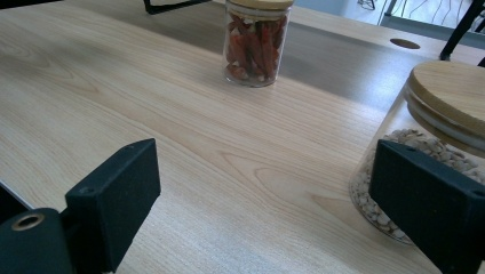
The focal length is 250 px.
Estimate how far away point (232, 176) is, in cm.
13.4
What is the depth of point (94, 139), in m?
0.146
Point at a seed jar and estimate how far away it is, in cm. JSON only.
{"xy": [435, 142], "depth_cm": 8.6}
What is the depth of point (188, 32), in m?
0.317
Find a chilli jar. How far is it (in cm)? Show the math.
Location: (255, 43)
Endpoints: (225, 41), (283, 43)
Span in pixels = √((283 − 225)² + (43 − 41)²) = 58 px
True span ≈ 4.8 cm
Distance = focal length × true span / span in pixels = 250 × 4.8 / 58 = 20.7 cm
